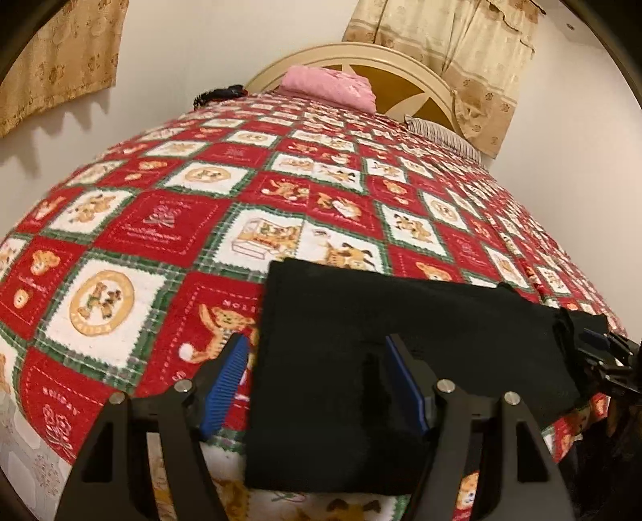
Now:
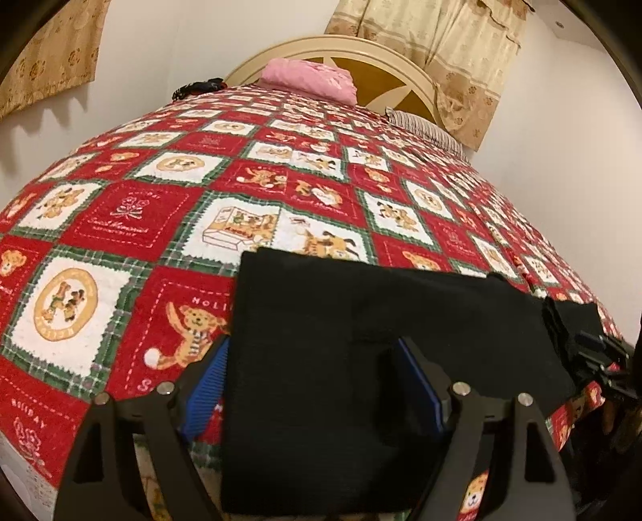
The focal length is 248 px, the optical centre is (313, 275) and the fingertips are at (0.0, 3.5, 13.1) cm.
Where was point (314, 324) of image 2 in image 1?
[330, 330]
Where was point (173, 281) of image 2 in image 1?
[206, 285]
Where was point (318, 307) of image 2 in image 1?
[334, 315]
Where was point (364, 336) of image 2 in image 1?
[374, 342]
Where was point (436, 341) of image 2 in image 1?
[441, 349]
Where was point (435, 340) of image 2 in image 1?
[440, 348]
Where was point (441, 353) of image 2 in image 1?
[445, 361]
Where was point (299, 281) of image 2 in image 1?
[318, 290]
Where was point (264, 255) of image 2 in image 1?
[287, 265]
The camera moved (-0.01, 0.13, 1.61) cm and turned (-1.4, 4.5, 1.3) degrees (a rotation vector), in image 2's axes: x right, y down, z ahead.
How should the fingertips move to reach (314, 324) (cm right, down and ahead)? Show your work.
Same point in image 1: (330, 330)
Lens distortion: small
Corrected for the turn = (330, 330) rotated by (1.4, -4.5, -1.3) degrees = (312, 323)
Parallax in x = 312 - 314 = -2 px, too small to triangulate
Depth ≈ 10.9 cm
Right of the camera = (x - centre x) * depth / focal length = (314 - 313) * 10.9 / 248 = 0.0 cm
Down from the camera = (y - centre y) * depth / focal length = (324 - 275) * 10.9 / 248 = 2.2 cm
Offset = (right, down, depth) - fingertips = (0.0, 2.2, 10.9) - (0.0, 3.5, 13.1) = (0.0, -1.3, -2.2) cm
Between the fingers? maybe
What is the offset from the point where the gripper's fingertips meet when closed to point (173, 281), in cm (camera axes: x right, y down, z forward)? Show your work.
Same point in image 1: (206, 285)
Lens distortion: too large to triangulate
Depth ≈ 11.7 cm
Right of the camera ≈ -7.5 cm
Down from the camera ≈ 0.3 cm
Offset = (right, down, depth) - fingertips = (-7.5, 0.3, 11.7) - (0.0, 3.5, 13.1) = (-7.5, -3.2, -1.4) cm
Between the fingers? no
